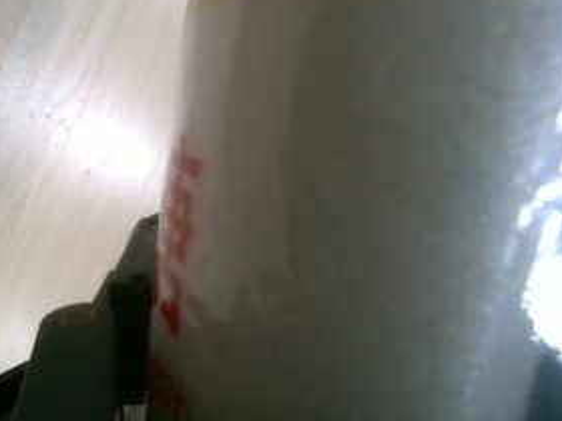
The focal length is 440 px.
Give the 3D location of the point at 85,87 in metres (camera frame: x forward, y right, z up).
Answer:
(0.277, -0.130, 0.083)

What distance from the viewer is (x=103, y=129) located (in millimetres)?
327

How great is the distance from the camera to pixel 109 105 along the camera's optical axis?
321 mm

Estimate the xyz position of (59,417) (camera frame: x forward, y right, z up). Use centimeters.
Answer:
(5.2, -2.8, -2.7)

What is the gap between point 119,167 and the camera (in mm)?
389

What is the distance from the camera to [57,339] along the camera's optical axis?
0.067 metres

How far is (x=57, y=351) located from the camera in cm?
6.4

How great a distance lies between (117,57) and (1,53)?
11.9 centimetres

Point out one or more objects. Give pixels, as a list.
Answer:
- bag (364, 215)

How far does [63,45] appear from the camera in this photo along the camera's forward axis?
9.31 inches

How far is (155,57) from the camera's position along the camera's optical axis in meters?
0.368

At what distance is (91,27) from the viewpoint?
256 mm

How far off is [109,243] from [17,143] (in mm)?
230

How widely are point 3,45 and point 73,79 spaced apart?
0.226 ft
